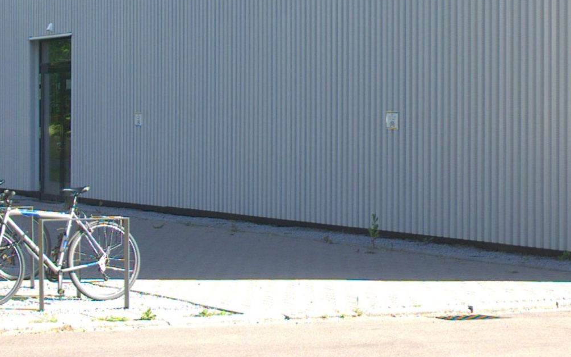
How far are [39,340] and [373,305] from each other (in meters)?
3.40

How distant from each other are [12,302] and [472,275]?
5158 mm

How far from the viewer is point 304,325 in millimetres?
15272

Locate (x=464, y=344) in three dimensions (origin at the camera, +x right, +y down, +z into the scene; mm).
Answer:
(1247, 1151, 13620)

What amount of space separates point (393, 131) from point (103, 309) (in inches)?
334

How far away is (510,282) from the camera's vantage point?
733 inches

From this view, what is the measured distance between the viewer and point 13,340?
1392 centimetres

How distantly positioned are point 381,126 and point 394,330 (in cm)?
979

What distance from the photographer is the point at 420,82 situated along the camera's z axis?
76.9 feet

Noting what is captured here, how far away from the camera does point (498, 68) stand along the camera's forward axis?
21833 millimetres

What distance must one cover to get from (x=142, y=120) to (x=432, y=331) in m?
17.7

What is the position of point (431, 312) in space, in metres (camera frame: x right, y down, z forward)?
(1.19, 1.08, 15.94)

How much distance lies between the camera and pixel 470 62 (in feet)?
73.3

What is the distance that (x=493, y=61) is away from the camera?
21.9 meters

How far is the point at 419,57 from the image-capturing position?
2342 cm

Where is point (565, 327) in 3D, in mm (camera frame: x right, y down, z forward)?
(2156, 1141, 15054)

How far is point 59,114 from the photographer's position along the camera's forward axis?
36.3m
